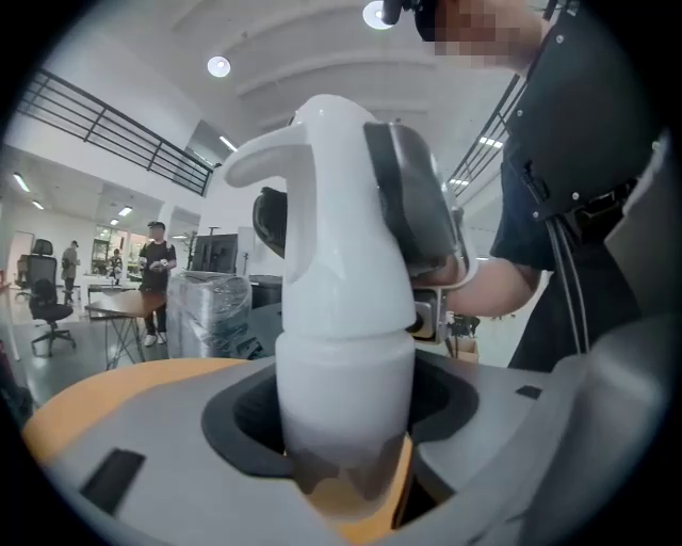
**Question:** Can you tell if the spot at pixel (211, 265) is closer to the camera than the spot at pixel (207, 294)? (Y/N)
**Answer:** N

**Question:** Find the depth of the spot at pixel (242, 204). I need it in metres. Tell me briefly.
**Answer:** The spot at pixel (242, 204) sits about 3.93 m away.

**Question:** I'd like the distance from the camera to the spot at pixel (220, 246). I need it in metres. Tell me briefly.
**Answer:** 3.33 m from the camera.

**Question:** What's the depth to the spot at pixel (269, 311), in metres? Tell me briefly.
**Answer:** Somewhere near 1.30 m.

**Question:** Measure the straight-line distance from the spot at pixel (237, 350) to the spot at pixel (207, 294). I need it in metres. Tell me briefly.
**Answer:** Straight line: 0.65 m.

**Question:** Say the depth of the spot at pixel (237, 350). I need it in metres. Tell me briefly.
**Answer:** It's 1.11 m away.

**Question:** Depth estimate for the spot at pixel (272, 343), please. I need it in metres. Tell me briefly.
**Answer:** Maybe 1.09 m.

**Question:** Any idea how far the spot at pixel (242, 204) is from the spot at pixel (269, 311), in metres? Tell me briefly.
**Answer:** Estimated: 4.06 m.

